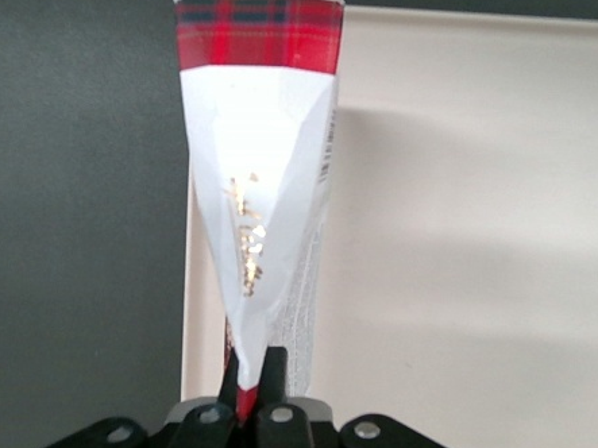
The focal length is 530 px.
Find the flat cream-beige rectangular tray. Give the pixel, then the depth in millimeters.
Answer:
[506, 278], 309 millimeters

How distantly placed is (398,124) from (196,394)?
200mm

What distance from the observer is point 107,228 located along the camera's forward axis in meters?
0.308

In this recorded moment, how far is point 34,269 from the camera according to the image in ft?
1.019

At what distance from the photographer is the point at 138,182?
0.305 m

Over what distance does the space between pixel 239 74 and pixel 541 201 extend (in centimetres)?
23.8

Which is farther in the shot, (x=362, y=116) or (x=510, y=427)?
(x=510, y=427)

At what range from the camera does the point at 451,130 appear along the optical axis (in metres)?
0.299

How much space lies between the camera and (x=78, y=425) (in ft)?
1.059

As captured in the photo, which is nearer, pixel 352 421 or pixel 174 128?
pixel 352 421

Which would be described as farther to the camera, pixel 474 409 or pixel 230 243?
pixel 474 409

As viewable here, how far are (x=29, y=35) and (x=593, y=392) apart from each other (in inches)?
15.45

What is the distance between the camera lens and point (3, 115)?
0.299m

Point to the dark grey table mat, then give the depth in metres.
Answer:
(6, 208), 0.306 metres

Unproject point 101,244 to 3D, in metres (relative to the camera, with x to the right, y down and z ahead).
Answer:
(-0.117, 0.012, 0.309)

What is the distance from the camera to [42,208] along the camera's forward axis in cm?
30.6

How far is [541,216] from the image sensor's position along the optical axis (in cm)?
30.5

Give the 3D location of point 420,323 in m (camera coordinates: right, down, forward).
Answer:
(0.072, 0.058, 0.313)

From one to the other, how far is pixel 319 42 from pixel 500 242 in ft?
0.724
